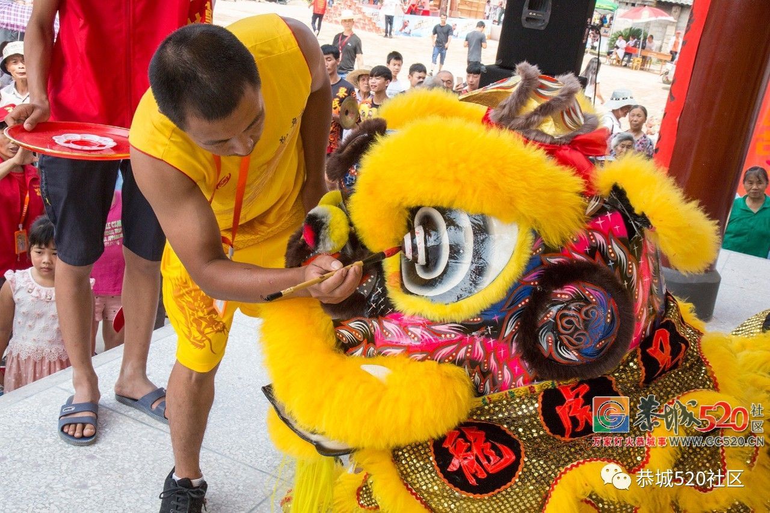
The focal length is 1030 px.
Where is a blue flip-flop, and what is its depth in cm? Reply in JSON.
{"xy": [148, 405], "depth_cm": 307.7}
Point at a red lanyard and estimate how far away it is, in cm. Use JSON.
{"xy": [238, 196], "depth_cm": 245.1}
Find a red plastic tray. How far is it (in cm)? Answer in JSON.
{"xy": [64, 127], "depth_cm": 287.4}
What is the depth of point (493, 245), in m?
2.135
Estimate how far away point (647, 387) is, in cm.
222.2
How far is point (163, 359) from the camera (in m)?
3.413
